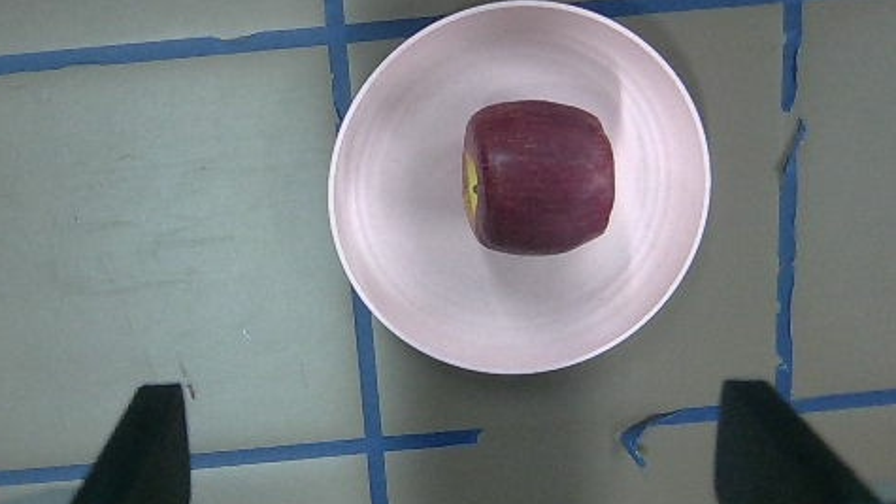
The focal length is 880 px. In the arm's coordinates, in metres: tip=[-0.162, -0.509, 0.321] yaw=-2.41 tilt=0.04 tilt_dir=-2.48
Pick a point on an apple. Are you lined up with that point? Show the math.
Apple: at (538, 180)
Spot straight below the gripper: (400, 138)
Error right in the image ≈ 0.060 m
Error up in the image ≈ -0.010 m
Image right, in the arm's axes = (cos(yaw), sin(yaw)) = (cos(-2.41), sin(-2.41)) = (-0.744, -0.668)
Image up, in the arm's axes = (-sin(yaw), cos(yaw)) = (0.668, -0.744)
Move = error right × image right + error up × image up = 0.060 × (-0.744, -0.668) + (-0.010) × (0.668, -0.744) = (-0.051, -0.033) m
Target = tip + move = (-0.162, -0.509) + (-0.051, -0.033) = (-0.213, -0.542) m
Distance to move = √((-0.051)² + (-0.033)²) = 0.061 m
Lined up (within 0.02 m)? 0.061 ≥ 0.02, so no
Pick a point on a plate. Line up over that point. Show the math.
Plate: at (402, 252)
Spot straight below the gripper: (400, 138)
Error right in the image ≈ 0.000 m
Error up in the image ≈ -0.063 m
Image right, in the arm's axes = (cos(yaw), sin(yaw)) = (cos(-2.41), sin(-2.41)) = (-0.744, -0.668)
Image up, in the arm's axes = (-sin(yaw), cos(yaw)) = (0.668, -0.744)
Move = error right × image right + error up × image up = 0.000 × (-0.744, -0.668) + (-0.063) × (0.668, -0.744) = (-0.042, 0.047) m
Target = tip + move = (-0.162, -0.509) + (-0.042, 0.047) = (-0.204, -0.462) m
Distance to move = √((-0.042)² + 0.047²) = 0.063 m
Lined up to begin with (within 0.02 m)? 0.063 ≥ 0.02, so no
